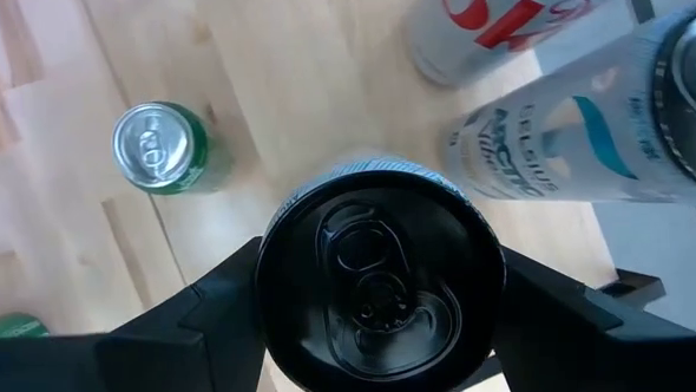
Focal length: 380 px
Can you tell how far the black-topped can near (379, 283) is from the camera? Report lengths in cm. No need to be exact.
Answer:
8
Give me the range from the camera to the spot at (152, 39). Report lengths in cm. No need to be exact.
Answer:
37
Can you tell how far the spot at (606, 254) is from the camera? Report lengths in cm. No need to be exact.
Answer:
26
